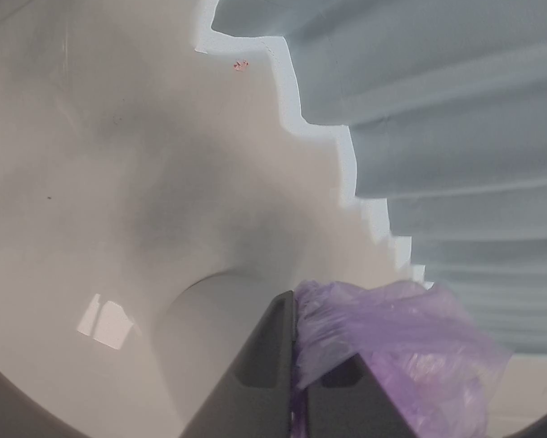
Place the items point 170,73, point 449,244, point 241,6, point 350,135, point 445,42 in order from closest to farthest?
1. point 445,42
2. point 241,6
3. point 170,73
4. point 350,135
5. point 449,244

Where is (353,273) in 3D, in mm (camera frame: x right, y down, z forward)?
(176, 125, 506)

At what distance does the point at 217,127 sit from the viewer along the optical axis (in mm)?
293

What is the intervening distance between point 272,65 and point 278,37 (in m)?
0.05

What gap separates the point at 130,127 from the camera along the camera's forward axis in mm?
226

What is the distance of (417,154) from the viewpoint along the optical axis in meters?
0.35

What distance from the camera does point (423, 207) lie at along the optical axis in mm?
456

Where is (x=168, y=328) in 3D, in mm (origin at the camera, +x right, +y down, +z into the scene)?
(-123, 131, 257)

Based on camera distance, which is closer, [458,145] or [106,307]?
[106,307]

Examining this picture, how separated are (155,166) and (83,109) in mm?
103

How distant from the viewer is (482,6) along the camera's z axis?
0.12m

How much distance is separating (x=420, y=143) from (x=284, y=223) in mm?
271

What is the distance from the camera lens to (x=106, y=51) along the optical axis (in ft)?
0.63

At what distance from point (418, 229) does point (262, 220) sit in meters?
0.37

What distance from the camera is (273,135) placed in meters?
0.35

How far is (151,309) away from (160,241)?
8.0cm

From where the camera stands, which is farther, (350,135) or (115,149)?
(350,135)

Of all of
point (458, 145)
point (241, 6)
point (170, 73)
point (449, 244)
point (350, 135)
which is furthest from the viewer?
point (449, 244)

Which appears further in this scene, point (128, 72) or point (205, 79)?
point (205, 79)

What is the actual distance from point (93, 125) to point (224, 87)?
17.9 cm

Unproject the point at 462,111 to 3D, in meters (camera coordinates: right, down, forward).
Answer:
(0.295, -0.157, 0.266)

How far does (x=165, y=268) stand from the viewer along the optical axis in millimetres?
264

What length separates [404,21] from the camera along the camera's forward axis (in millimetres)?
190
